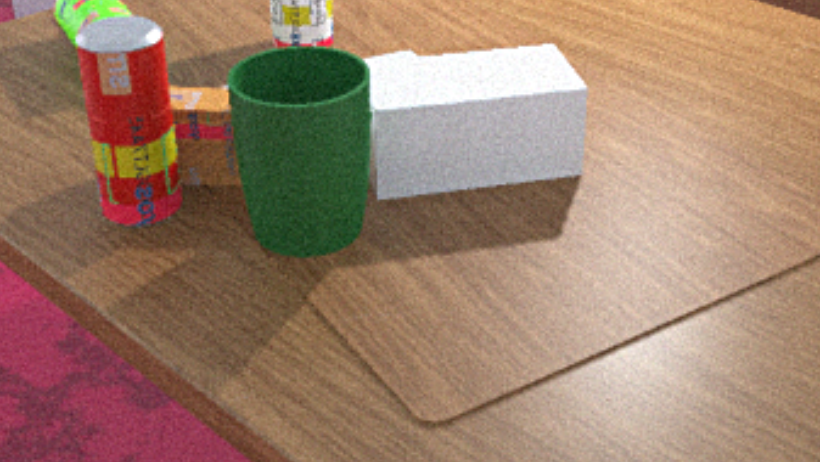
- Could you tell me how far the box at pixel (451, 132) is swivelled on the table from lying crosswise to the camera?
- 12°
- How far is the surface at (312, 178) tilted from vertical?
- 4°
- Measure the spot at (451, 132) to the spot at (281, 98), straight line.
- 11.7 centimetres
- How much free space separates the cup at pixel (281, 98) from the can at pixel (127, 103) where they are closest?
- 4.7 centimetres
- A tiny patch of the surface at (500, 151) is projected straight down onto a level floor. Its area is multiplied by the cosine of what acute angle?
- 90°
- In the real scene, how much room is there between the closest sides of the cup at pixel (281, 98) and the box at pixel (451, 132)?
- 1.1 centimetres
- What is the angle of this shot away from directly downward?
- 57°
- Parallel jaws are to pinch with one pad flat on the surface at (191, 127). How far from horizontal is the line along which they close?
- 0°
